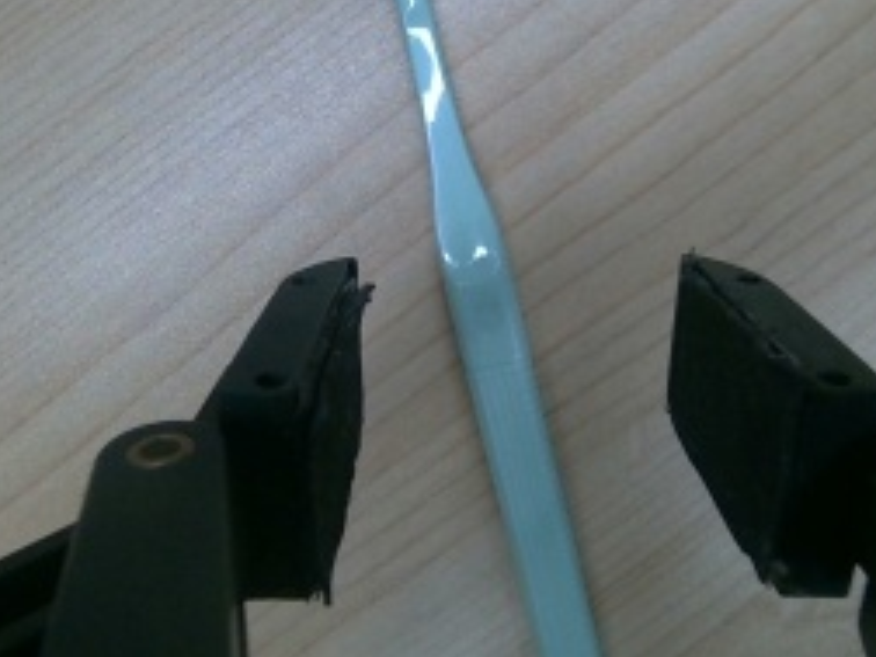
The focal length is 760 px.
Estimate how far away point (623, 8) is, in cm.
13.8
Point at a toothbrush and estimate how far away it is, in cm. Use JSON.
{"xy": [471, 238], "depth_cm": 14.3}
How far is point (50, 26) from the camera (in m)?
0.141
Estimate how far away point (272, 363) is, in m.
0.078
